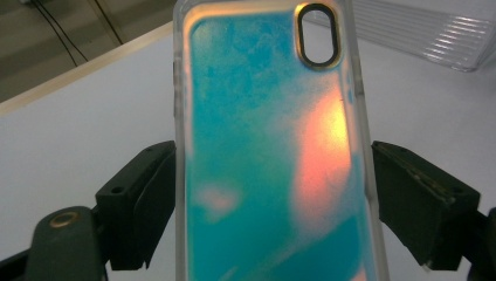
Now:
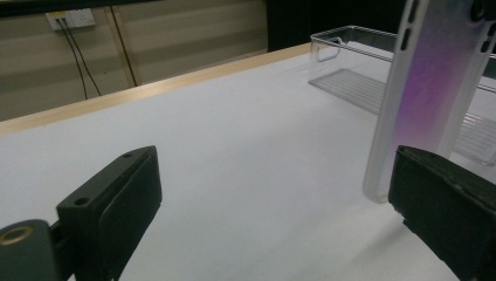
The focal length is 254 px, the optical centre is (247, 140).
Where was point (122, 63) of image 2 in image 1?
[104, 28]
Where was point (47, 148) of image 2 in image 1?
[32, 127]
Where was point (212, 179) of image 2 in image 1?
hidden
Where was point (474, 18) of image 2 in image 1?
moved
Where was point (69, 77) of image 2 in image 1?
[56, 53]
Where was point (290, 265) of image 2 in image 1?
hidden
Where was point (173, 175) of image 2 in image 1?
[150, 133]
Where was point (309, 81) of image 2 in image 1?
hidden
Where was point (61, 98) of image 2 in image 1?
[55, 76]
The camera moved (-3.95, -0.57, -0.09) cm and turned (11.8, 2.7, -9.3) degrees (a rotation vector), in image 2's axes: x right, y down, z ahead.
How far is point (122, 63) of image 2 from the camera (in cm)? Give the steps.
Match in image 1: (104, 28)
Lens distortion: small
Corrected for the turn = (104, 28) rotated by (-11.8, -2.7, 9.3) degrees = (114, 63)
Parallax in x = 114 - 122 = -8 px, too small to triangulate
Estimated depth ≈ 133.8 cm
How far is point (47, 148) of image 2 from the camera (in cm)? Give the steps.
Match in image 1: (32, 127)
Lens distortion: small
Corrected for the turn = (32, 127) rotated by (-11.8, -2.7, 9.3) degrees = (12, 143)
Parallax in x = 12 - 47 = -35 px
Pixels from centre = 12 - 247 = -235 px
Depth = (focal length × move right - pixels from centre × move ahead) / parallax = (254 × (-3.95) - (-235) × (-0.09)) / (-35) = (-1003.3 - 21.15) / (-35) = -1024.45 / (-35) = 29.3 cm
